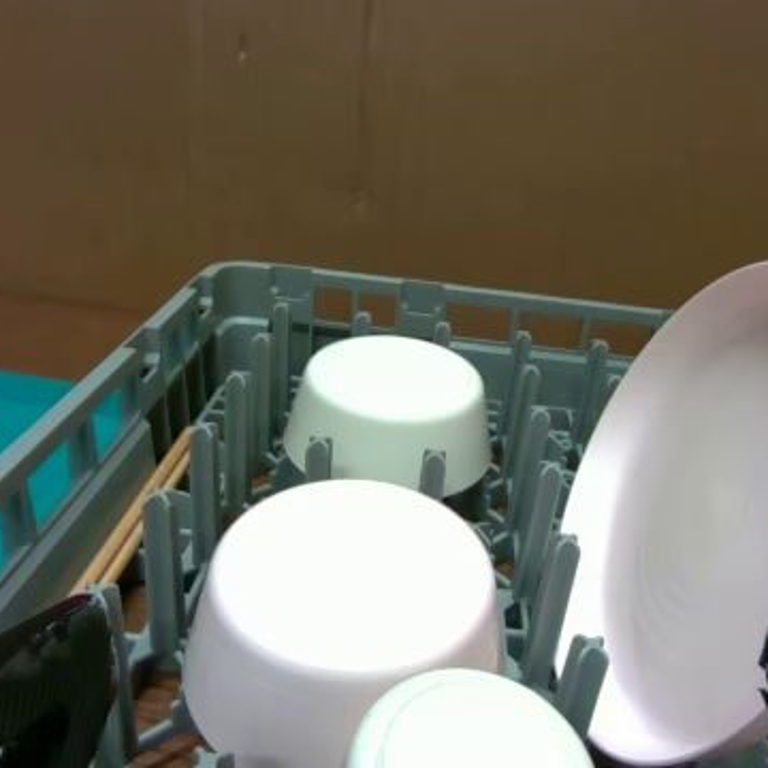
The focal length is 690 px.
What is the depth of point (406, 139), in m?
0.552
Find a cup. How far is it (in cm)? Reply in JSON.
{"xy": [348, 604], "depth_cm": 22.1}
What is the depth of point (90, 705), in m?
0.089
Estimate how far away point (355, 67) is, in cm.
53.4
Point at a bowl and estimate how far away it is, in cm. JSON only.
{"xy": [391, 391], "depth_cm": 35.7}
